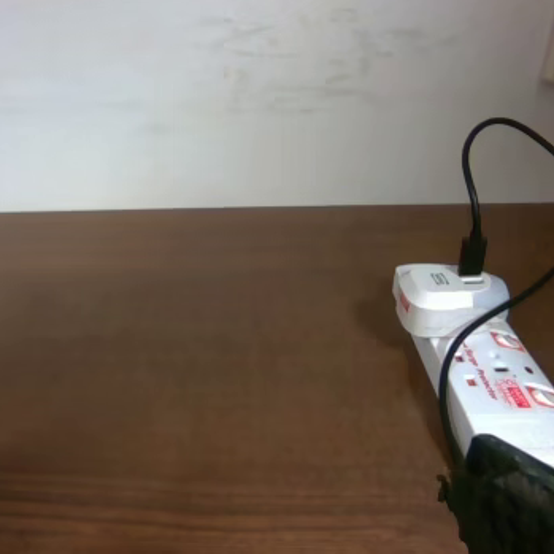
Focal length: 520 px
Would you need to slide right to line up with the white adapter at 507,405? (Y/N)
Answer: Y
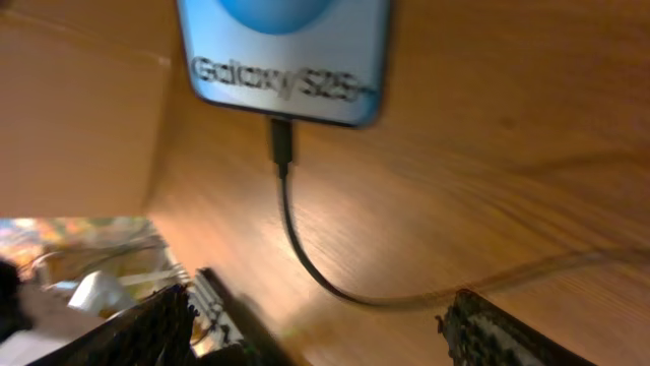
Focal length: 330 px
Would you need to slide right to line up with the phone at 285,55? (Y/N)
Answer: N
